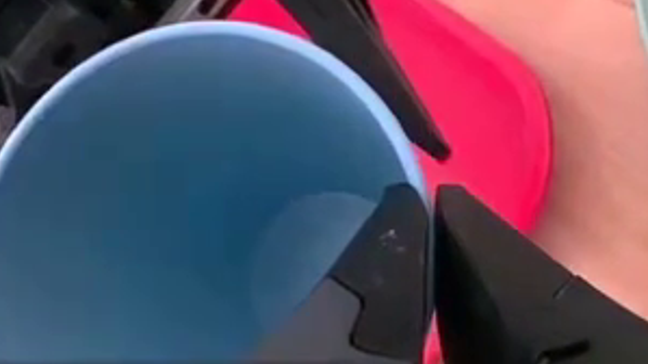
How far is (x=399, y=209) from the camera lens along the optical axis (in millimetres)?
96

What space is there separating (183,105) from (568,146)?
0.206m

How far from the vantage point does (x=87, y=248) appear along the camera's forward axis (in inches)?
5.63

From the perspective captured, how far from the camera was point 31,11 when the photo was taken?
0.591ft

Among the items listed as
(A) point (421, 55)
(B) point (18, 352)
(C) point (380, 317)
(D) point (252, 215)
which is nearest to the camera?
(C) point (380, 317)

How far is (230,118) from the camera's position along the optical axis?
14.8 cm

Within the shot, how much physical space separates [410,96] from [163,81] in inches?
2.16

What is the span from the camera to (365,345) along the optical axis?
63 mm

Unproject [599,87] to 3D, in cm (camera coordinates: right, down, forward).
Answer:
(11.9, -4.1, 29.4)

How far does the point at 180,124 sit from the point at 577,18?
22.9 centimetres

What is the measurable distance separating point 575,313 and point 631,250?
22.1 cm

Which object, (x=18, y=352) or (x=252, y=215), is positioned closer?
(x=18, y=352)

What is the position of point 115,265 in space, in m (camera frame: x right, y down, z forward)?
(-0.042, 0.017, 0.149)

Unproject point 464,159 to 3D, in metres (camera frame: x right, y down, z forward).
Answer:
(0.068, -0.011, 0.335)

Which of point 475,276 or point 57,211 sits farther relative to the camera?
point 57,211

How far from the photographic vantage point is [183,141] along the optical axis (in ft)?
0.490

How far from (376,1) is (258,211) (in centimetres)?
26.5

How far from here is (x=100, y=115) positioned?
0.133m

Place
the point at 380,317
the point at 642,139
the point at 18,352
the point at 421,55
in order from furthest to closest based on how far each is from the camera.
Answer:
the point at 421,55
the point at 642,139
the point at 18,352
the point at 380,317

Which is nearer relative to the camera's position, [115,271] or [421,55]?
[115,271]

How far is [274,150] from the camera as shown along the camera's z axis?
0.529 feet

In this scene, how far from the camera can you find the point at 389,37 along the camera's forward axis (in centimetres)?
40.1
